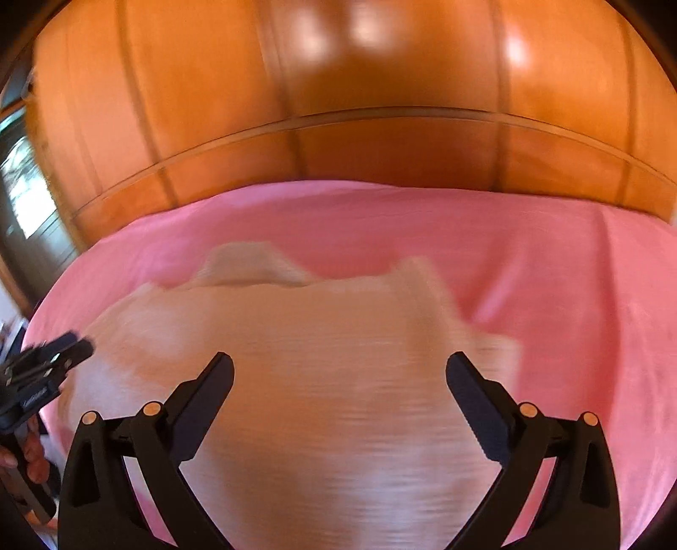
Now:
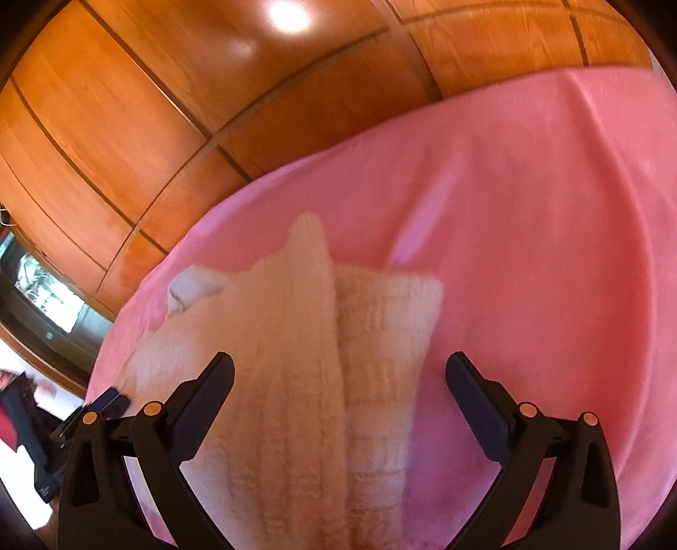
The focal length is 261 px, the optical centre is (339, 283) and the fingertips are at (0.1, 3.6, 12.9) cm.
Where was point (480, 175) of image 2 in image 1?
[533, 275]
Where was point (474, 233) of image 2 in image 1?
[525, 318]
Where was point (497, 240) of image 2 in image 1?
[539, 327]
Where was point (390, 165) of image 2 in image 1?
[465, 235]
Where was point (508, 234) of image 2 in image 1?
[546, 325]
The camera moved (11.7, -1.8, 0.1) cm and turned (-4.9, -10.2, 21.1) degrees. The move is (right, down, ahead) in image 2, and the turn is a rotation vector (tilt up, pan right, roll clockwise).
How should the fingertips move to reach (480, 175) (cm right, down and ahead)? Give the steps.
Same point in image 1: (533, 275)
Lens distortion: too large to triangulate
Depth ≈ 20.1 cm
Right of the camera ≈ 13.0 cm
Down from the camera ≈ -10.0 cm
Offset = (right, down, depth) − fingertips = (13.0, -10.0, 20.1) − (0.1, 3.6, 12.9) = (12.9, -13.6, 7.2) cm
Would the fingertips close on that exact spot? no
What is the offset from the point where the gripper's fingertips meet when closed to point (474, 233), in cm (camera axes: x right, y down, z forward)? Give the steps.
Same point in image 1: (525, 318)
Lens distortion: too large to triangulate
Depth ≈ 17.8 cm
Right of the camera ≈ 10.3 cm
Down from the camera ≈ -3.8 cm
Offset = (right, down, depth) − fingertips = (10.3, -3.8, 17.8) − (0.1, 3.6, 12.9) = (10.2, -7.4, 4.9) cm
Would the fingertips close on that exact spot? no
